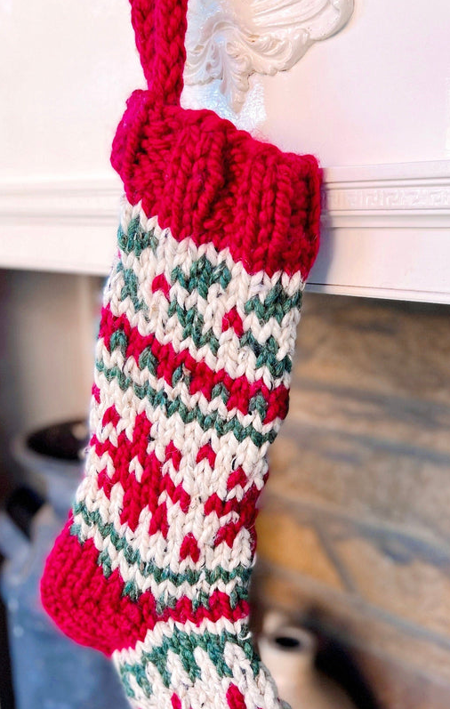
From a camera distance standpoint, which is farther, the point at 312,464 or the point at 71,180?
the point at 312,464

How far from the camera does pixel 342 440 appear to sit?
0.96 metres

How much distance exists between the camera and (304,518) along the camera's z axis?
103cm

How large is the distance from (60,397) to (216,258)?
3.15ft

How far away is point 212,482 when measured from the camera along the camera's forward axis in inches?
20.1

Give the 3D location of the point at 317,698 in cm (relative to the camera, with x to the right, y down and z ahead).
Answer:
(12, 45, 84)

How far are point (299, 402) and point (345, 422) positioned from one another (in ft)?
0.26

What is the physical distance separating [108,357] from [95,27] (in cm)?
32

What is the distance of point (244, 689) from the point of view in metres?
0.52

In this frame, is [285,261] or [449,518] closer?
[285,261]

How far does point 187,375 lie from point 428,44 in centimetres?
28

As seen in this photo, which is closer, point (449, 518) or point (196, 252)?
point (196, 252)

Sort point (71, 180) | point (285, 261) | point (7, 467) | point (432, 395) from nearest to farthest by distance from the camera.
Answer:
point (285, 261)
point (71, 180)
point (432, 395)
point (7, 467)

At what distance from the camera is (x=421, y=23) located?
41 cm

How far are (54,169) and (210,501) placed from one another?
39 centimetres

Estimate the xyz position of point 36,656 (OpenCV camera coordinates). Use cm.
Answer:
(-30, 47, 101)

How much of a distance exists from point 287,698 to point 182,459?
477 millimetres

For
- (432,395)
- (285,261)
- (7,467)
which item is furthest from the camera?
(7,467)

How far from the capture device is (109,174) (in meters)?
0.63

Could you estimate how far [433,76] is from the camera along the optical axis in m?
0.42

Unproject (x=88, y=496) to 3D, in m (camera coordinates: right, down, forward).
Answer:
(-0.12, 0.13, 0.57)

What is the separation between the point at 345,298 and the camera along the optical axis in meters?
0.93

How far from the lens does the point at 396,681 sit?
948 mm
